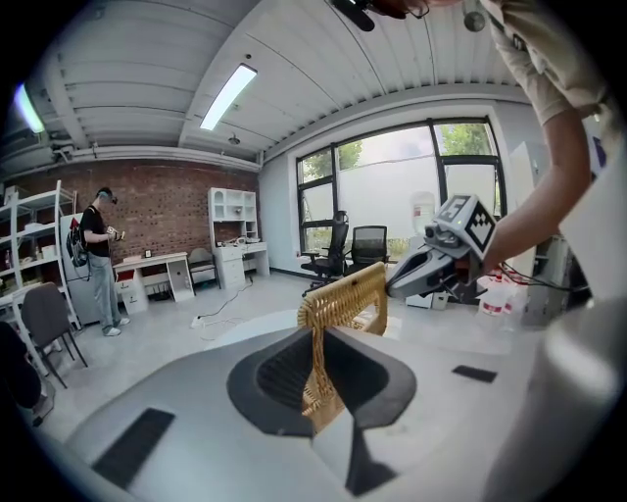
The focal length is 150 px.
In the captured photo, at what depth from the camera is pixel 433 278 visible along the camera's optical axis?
7.00 inches

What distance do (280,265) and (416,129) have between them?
3.67 metres

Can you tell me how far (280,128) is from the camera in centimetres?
223.8

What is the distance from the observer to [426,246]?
22.6 cm

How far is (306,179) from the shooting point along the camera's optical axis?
2988 millimetres

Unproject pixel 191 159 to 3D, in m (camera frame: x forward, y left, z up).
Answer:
(2.058, 2.389, 1.792)

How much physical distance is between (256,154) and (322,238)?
2607 mm

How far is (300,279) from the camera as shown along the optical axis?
2.88 m

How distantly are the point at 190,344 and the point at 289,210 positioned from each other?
2681 mm

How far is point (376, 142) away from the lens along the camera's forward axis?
2039mm

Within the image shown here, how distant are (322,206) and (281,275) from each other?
1736 millimetres

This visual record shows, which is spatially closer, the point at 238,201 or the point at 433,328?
the point at 433,328

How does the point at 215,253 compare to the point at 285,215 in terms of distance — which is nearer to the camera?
the point at 215,253

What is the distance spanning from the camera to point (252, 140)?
96.91 inches

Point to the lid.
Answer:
(344,300)

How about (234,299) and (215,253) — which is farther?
(215,253)

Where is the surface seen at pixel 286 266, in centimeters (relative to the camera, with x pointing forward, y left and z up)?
(326.3, 66.1, -30.6)

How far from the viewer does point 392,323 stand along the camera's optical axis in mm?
1348
